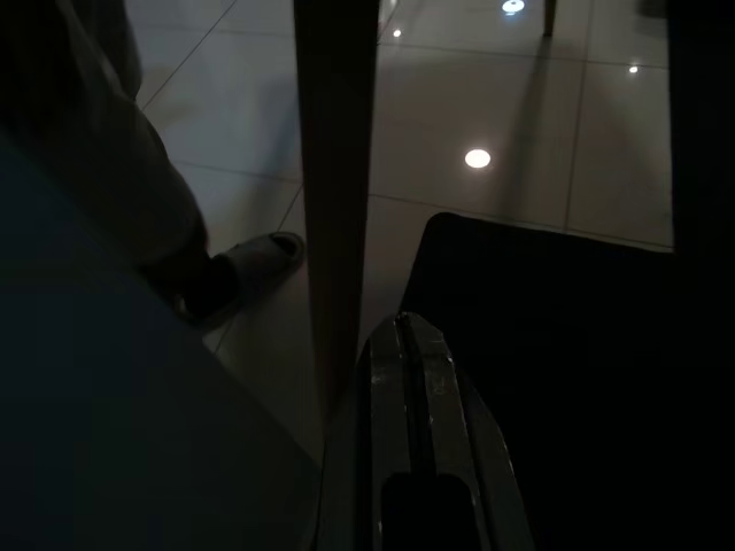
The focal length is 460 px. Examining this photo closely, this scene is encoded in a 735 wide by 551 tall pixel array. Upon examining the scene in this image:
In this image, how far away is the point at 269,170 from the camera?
3.425ft

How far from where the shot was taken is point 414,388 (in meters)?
0.080

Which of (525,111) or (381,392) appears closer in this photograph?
(381,392)

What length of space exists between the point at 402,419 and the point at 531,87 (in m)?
1.233

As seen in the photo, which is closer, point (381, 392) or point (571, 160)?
point (381, 392)

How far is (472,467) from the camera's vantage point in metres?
0.068

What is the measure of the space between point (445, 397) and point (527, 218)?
2.964 ft

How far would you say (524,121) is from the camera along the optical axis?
3.526ft

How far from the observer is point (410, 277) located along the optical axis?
857 millimetres

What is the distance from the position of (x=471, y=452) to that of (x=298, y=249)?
2.858 feet

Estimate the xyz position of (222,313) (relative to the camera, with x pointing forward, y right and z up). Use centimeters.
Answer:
(87.6, -28.1, -7.8)

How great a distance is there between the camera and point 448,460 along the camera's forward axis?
0.069m

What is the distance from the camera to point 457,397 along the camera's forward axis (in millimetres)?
78

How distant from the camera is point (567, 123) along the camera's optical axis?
3.477 feet

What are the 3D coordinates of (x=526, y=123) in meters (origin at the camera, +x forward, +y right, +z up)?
(1.069, 0.362, 0.346)

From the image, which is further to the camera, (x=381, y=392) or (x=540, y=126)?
(x=540, y=126)

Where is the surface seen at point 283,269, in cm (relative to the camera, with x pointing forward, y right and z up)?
(90.0, -16.9, 0.7)

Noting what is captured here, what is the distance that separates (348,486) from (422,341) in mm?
31

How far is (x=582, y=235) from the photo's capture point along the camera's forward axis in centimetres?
89.0

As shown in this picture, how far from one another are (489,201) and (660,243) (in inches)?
12.93
